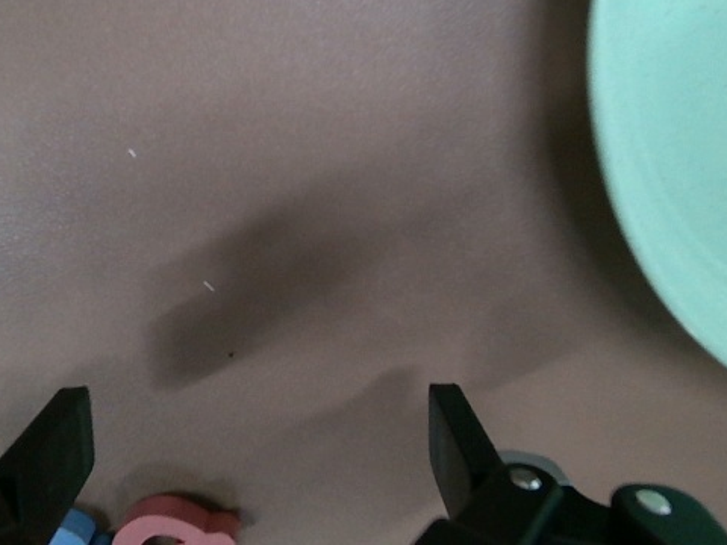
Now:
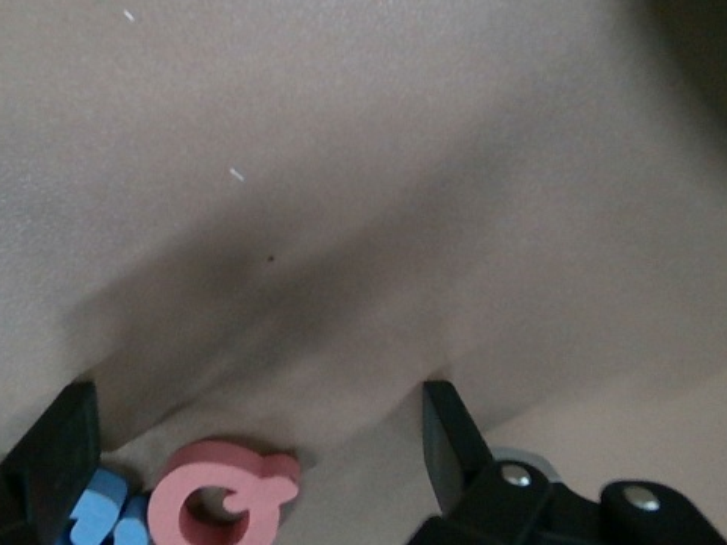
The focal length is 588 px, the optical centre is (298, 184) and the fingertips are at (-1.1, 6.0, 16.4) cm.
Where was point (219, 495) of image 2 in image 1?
[170, 541]
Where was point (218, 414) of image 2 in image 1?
[176, 474]
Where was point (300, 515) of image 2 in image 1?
out of view
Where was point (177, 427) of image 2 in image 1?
[142, 480]
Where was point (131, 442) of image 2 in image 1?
[102, 486]
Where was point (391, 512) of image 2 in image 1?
out of view
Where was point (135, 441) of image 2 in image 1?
[106, 486]
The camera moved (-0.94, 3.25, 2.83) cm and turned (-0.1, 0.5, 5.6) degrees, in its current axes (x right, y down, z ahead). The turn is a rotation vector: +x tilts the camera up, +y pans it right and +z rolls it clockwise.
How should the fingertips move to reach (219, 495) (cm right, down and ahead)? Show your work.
Match in image 1: (170, 541)
Lens distortion: small
With the camera's turn undone = (170, 541) rotated by (0.1, -0.5, -5.6) degrees = (200, 551)
Disparity in y = 551 - 495 = 56 px
Pixels from centre = 551 - 184 = 367 px
Depth = (focal length × move down - pixels from centre × move ahead) / disparity = (588 × 3.25 - 367 × 2.83) / 56 = (1911 - 1038.61) / 56 = 872.39 / 56 = 15.6 cm
Right of the camera = (x - centre x) × depth / focal length = (219 - 298) × 15.6 / 588 = -2.1 cm
Down from the camera = (y - centre y) × depth / focal length = (495 - 184) × 15.6 / 588 = 8.3 cm
Offset = (right, down, depth) - fingertips = (-2.1, 8.3, 15.6) - (-1.1, 6.0, 16.4) = (-1.0, 2.3, -0.8) cm
If I closed now, would that point be between the fingertips? no
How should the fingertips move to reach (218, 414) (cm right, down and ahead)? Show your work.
Match in image 1: (176, 474)
Lens distortion: small
With the camera's turn undone = (176, 474) rotated by (0.1, -0.5, -5.6) degrees = (200, 484)
Disparity in y = 484 - 414 = 70 px
Pixels from centre = 484 - 184 = 300 px
Depth = (focal length × move down - pixels from centre × move ahead) / disparity = (588 × 3.25 - 300 × 2.83) / 70 = (1911 - 849) / 70 = 1062 / 70 = 15.2 cm
Right of the camera = (x - centre x) × depth / focal length = (218 - 298) × 15.2 / 588 = -2.1 cm
Down from the camera = (y - centre y) × depth / focal length = (414 - 184) × 15.2 / 588 = 5.9 cm
Offset = (right, down, depth) - fingertips = (-2.1, 5.9, 15.2) - (-1.1, 6.0, 16.4) = (-1.0, -0.1, -1.2) cm
If I closed now, would that point be between the fingertips? yes
